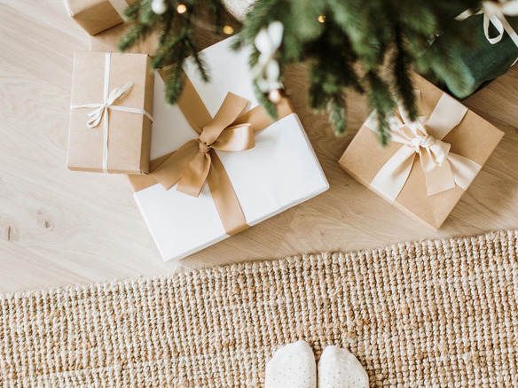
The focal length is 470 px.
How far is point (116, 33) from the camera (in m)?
0.924
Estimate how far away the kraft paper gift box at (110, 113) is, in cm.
81.3
